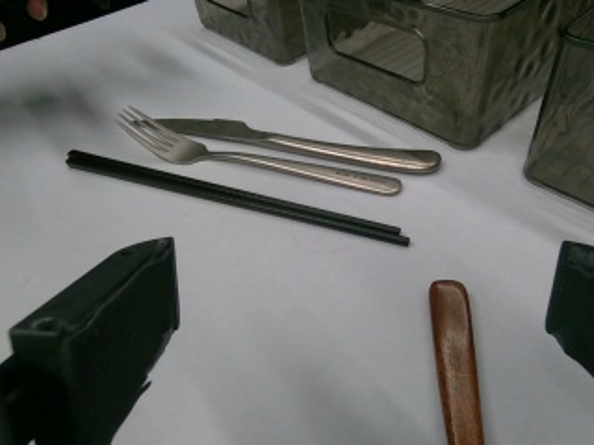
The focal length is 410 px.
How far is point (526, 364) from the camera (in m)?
0.150
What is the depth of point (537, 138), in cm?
19.7
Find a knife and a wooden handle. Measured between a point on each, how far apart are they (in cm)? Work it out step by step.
Knife: at (407, 162), depth: about 22.9 cm
Wooden handle: at (450, 317), depth: about 16.1 cm
Difference in the image plane: about 7.3 cm
Depth difference = 22.9 - 16.1 = 6.8 cm
Total distance = sqrt(difference in the image plane^2 + depth difference^2) = sqrt(7.3^2 + 6.8^2) = 10.0 cm
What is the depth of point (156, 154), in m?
0.276
